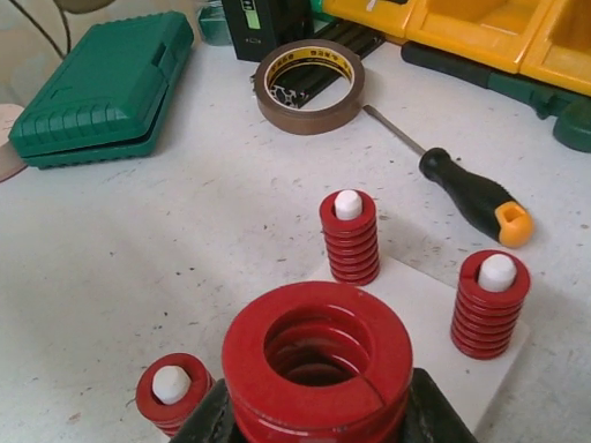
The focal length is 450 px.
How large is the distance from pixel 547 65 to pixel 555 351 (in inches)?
9.25

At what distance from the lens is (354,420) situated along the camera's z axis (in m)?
0.07

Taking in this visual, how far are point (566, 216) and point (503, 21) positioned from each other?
27.9 centimetres

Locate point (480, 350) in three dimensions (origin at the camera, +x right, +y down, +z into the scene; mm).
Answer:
(91, 63, 213)

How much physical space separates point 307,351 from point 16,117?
0.45 meters

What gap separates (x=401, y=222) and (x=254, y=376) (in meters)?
0.25

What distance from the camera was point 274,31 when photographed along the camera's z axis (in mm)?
460

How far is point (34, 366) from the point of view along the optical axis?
0.886 ft

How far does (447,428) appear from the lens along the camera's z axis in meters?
0.06

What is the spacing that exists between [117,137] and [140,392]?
26.3 centimetres

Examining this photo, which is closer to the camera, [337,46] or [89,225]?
[89,225]

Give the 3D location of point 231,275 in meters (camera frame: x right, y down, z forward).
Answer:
(-0.042, 0.036, 0.297)

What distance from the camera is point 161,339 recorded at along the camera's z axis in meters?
0.27

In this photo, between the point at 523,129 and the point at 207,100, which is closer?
the point at 523,129

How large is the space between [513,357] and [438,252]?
0.283ft

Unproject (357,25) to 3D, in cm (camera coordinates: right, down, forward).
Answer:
(6.5, -20.5, 47.6)

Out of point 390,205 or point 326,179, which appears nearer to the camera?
point 390,205

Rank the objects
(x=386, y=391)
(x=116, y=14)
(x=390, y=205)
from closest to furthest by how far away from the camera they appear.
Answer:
(x=386, y=391)
(x=390, y=205)
(x=116, y=14)

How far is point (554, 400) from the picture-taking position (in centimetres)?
21.1

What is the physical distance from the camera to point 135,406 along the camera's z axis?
0.24m

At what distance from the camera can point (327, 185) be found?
1.131ft

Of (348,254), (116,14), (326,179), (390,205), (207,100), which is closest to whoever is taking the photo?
(348,254)

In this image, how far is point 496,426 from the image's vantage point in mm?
207
